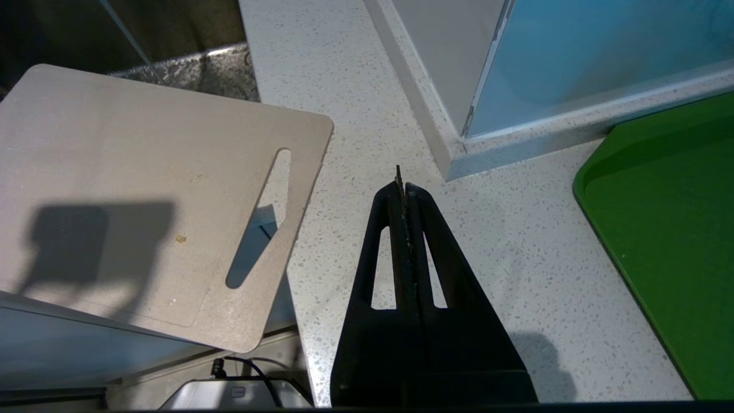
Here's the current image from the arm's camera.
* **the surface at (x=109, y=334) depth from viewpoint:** 63.7 centimeters
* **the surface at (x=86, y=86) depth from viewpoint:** 41.6 centimeters
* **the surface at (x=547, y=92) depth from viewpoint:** 31.8 centimeters
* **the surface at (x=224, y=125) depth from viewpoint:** 39.8 centimeters
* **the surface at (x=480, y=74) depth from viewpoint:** 28.0 centimeters
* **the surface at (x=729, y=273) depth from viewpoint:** 32.6 centimeters
